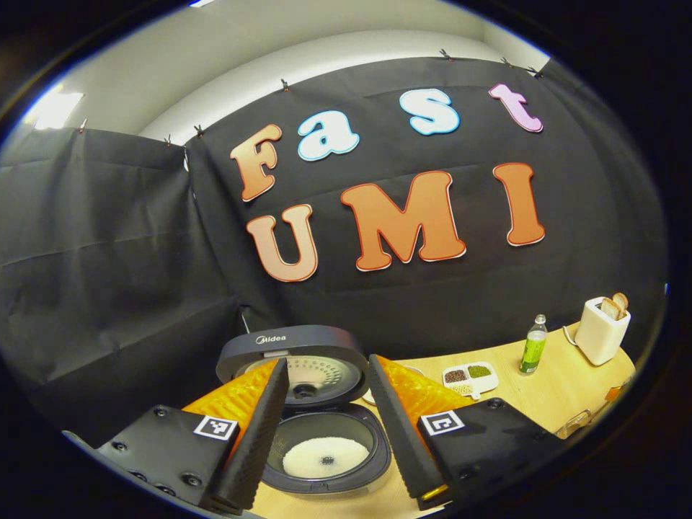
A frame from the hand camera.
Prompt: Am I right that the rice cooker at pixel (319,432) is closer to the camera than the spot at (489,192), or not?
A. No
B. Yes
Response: B

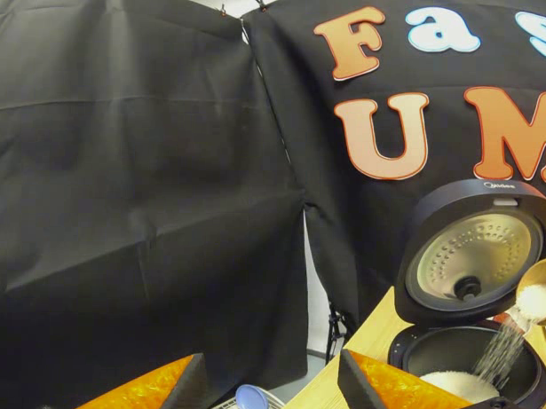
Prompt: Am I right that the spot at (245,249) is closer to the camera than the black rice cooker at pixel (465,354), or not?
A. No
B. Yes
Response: A

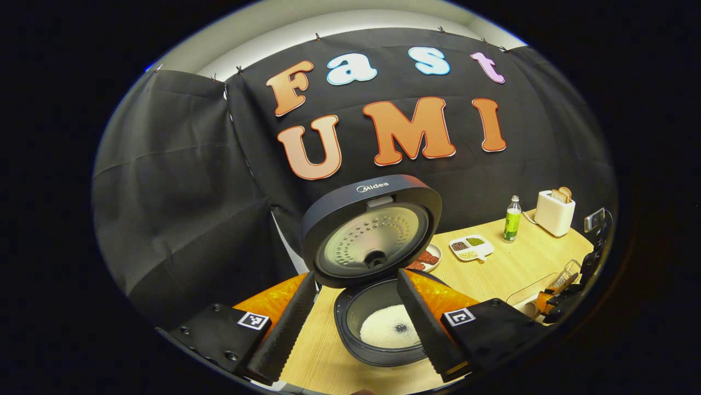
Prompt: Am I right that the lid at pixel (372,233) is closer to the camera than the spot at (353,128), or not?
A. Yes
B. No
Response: A

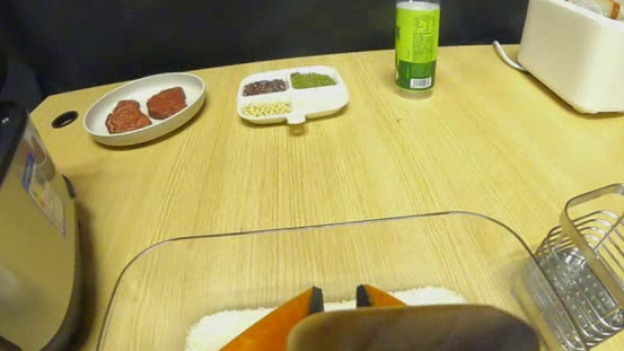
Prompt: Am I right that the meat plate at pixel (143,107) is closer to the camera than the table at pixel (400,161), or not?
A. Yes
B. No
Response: B

